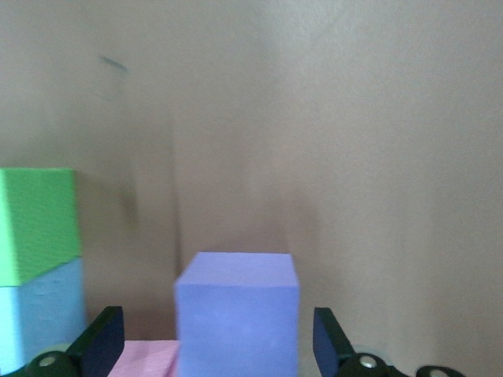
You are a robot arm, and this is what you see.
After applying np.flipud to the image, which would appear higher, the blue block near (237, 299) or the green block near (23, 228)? the blue block
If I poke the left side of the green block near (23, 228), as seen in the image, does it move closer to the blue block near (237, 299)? yes
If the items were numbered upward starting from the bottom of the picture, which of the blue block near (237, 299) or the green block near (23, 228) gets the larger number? the green block
